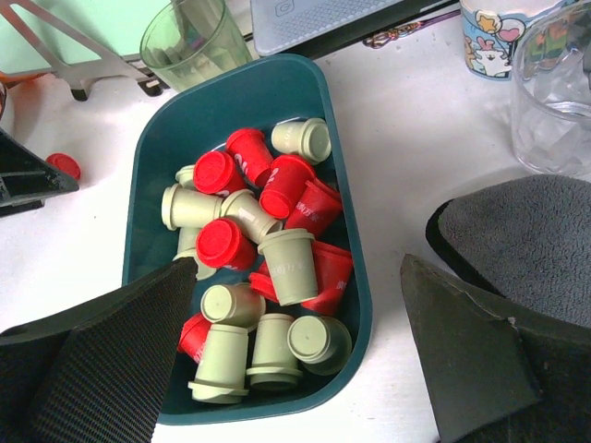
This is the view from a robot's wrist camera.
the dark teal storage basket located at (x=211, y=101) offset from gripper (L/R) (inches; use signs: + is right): -3
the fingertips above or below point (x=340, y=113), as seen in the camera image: below
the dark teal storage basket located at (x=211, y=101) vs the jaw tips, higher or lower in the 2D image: higher
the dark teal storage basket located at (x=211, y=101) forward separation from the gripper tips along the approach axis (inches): 8
